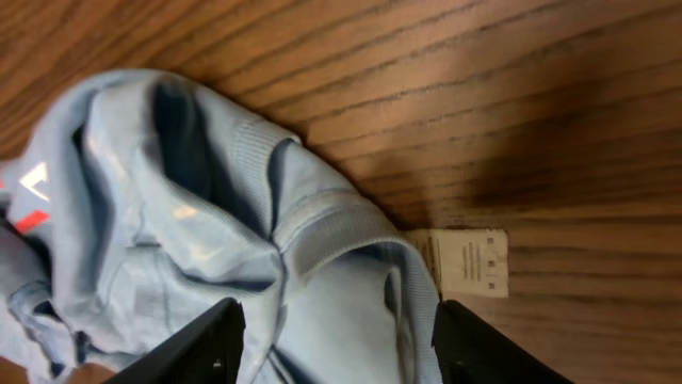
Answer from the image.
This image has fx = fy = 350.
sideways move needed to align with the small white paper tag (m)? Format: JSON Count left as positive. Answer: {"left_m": -0.046}
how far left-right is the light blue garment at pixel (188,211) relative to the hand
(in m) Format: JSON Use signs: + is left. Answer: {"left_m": 0.056}
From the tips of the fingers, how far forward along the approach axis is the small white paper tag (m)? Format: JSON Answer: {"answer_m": 0.032}
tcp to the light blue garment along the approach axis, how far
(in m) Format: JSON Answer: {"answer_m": 0.041}
